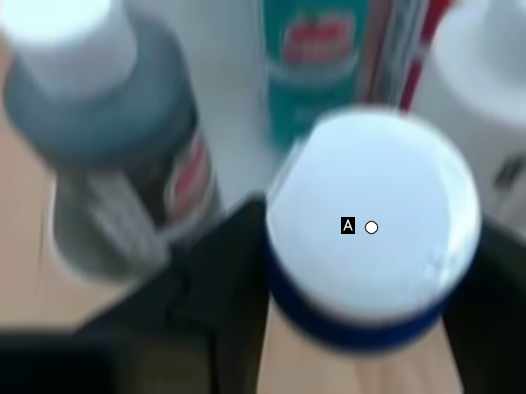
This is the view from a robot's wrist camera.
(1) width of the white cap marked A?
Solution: Roughly 0.027 m.
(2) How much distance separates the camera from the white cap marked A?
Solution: Roughly 0.068 m.
